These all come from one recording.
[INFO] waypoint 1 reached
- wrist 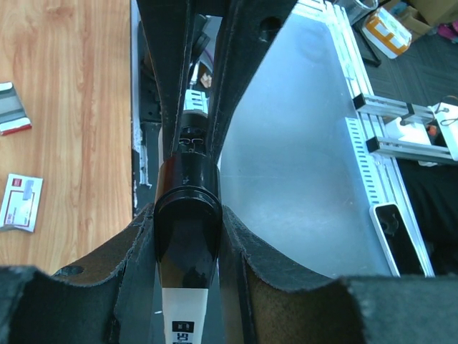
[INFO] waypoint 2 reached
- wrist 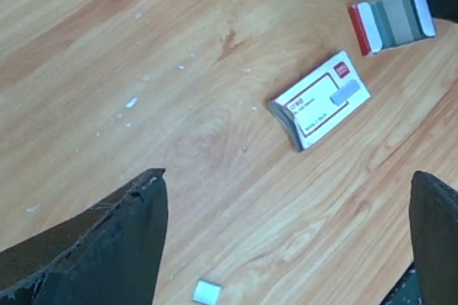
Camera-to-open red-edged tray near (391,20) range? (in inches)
16.5 inches
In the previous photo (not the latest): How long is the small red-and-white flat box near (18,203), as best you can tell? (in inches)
2.5 inches
